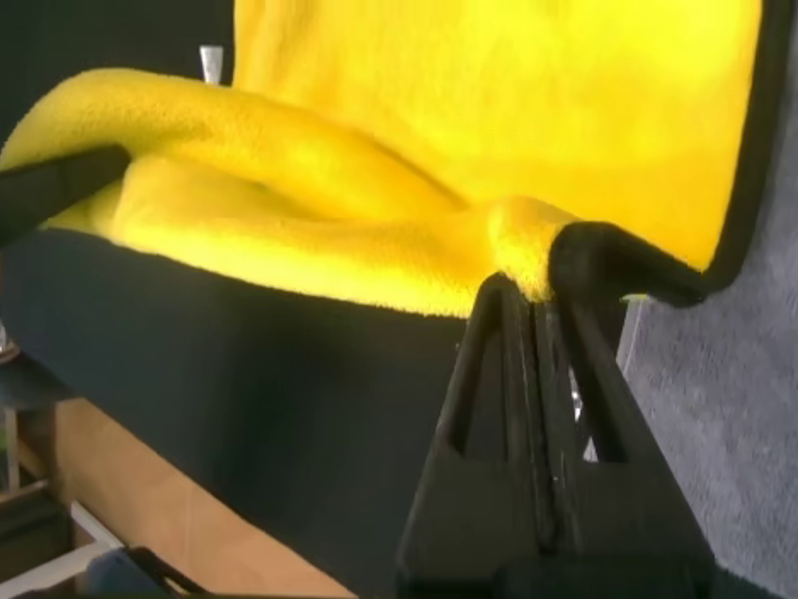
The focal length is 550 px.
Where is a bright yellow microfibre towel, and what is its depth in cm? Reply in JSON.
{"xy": [427, 128], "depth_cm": 25.2}
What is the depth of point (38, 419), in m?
2.12
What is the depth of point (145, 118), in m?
0.23
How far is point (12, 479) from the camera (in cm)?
198.9
